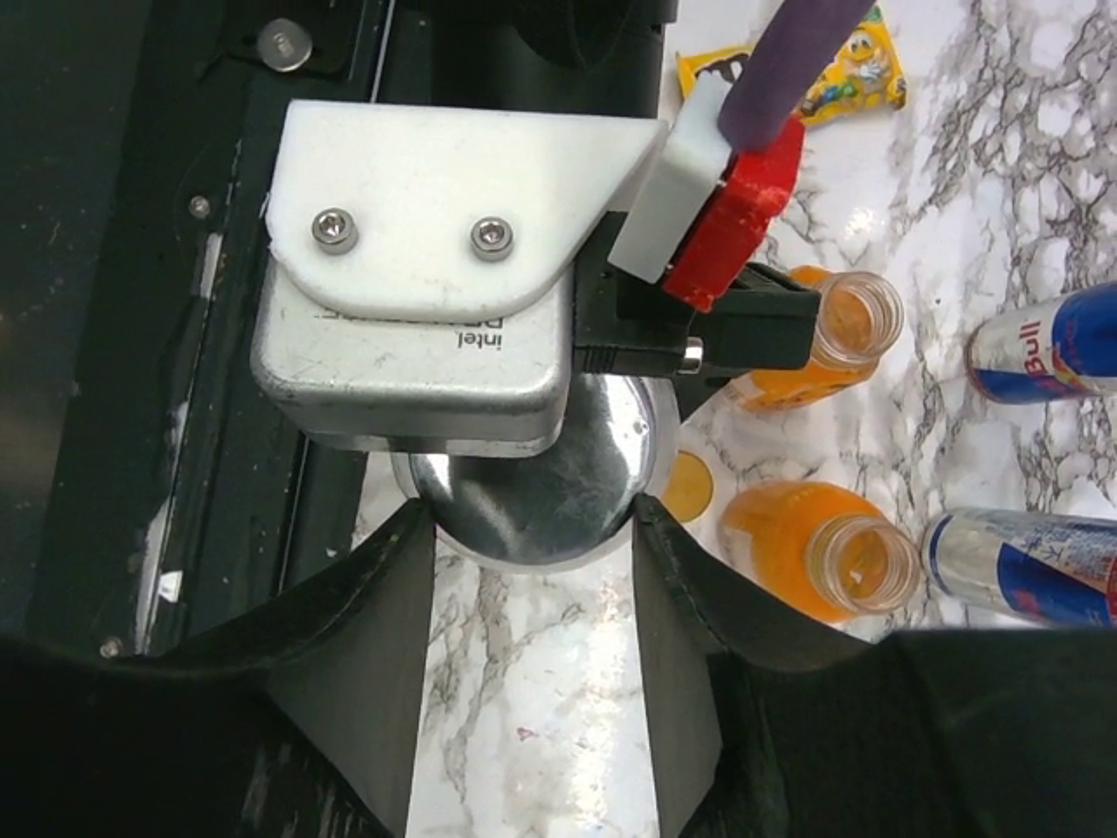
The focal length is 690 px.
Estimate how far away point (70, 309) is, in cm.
36.7
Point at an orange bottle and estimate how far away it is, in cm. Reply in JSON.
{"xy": [859, 327], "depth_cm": 27.7}
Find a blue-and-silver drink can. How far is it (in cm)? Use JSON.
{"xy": [1049, 350], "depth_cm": 32.4}
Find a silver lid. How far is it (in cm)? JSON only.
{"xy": [548, 510], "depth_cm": 15.3}
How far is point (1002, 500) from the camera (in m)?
0.387
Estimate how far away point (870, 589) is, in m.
0.273
